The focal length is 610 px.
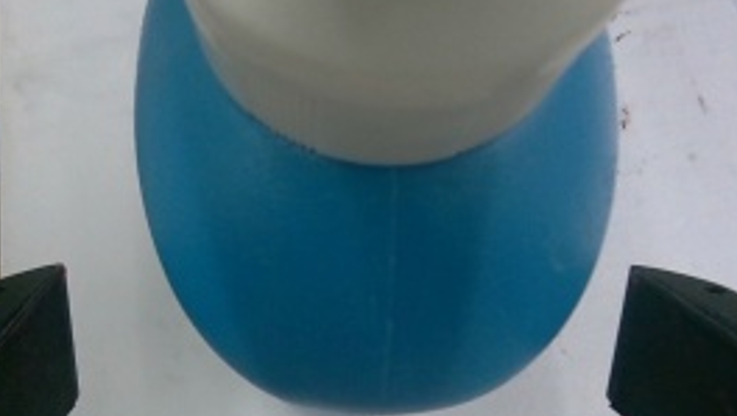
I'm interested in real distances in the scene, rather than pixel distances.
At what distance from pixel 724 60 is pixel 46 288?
267 millimetres

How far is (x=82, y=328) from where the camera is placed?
0.684 feet

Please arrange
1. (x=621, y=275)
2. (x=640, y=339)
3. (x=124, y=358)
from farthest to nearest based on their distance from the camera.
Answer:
(x=621, y=275) > (x=124, y=358) > (x=640, y=339)

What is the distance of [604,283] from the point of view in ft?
0.750

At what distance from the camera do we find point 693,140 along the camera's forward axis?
251mm

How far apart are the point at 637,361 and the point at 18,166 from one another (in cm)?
22.5

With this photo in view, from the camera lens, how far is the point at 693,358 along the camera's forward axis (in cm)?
8.1

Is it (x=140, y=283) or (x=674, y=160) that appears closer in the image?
(x=140, y=283)

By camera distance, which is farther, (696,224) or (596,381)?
(696,224)

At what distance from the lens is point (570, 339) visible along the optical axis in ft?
0.726

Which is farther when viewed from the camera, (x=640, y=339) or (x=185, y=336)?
(x=185, y=336)

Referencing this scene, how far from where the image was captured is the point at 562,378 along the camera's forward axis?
0.217 metres

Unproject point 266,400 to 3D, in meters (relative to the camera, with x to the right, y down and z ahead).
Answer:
(-0.036, 0.068, 0.207)

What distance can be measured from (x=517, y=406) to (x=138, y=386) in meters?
0.133

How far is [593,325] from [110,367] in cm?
17.3

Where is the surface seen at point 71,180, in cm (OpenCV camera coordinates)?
(-11.6, -1.1, 22.6)

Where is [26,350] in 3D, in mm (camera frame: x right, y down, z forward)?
(-45, 19, 74)

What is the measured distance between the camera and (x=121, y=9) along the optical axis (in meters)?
0.251

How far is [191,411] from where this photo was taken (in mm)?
203

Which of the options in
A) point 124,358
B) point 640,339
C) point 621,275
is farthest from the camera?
point 621,275

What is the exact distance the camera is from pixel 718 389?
0.254 ft

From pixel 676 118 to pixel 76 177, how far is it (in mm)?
233

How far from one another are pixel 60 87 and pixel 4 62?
0.028 m
